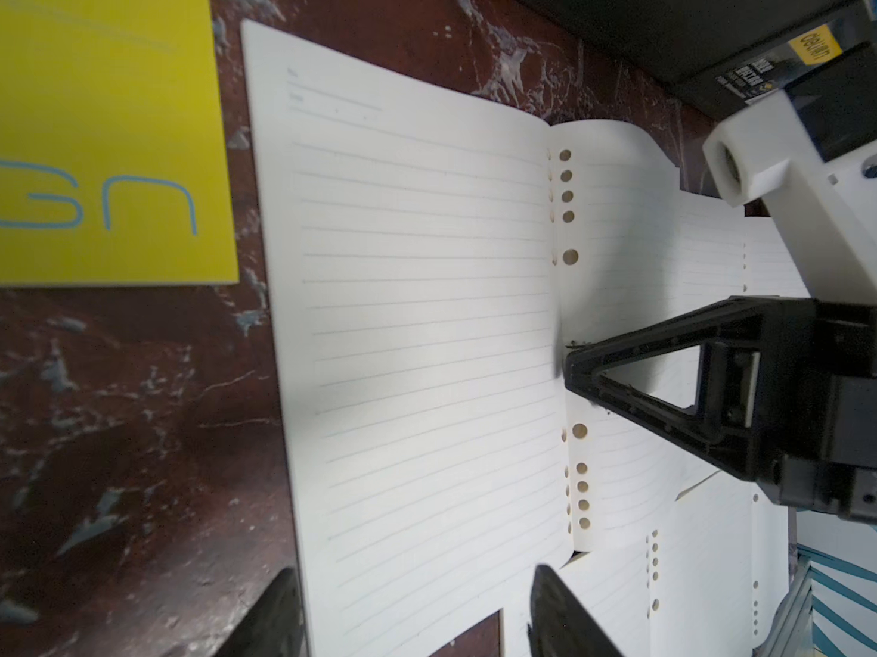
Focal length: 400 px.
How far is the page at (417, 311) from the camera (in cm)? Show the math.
Physical size: about 21.3 cm
Endpoints: (393, 73), (452, 636)
Size in the image = sqrt((452 - 393)^2 + (636 - 73)^2) = 566 px
Depth = focal length * physical size / size in the image = 400 * 21.3 / 566 = 15.1 cm
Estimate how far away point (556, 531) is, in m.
0.21
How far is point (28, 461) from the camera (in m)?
0.09
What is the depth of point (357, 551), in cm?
14.3
